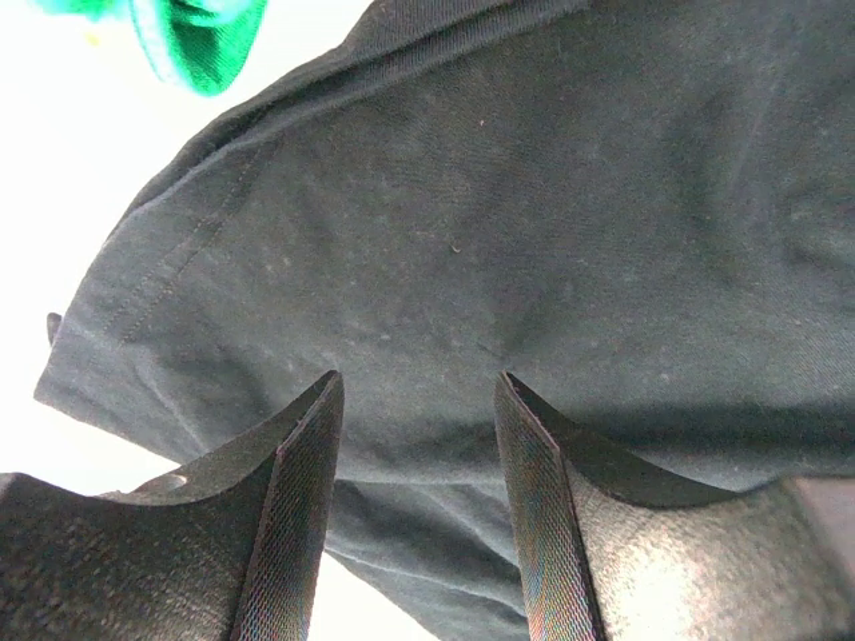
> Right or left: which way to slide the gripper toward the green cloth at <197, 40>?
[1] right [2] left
2
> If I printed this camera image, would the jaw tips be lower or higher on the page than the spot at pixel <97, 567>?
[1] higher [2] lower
1
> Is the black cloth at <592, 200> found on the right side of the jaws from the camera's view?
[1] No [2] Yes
2
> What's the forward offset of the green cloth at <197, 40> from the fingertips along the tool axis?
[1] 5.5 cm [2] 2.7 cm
2
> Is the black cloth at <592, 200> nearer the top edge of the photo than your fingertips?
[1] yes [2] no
1
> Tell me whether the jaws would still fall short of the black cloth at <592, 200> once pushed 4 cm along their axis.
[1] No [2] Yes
1
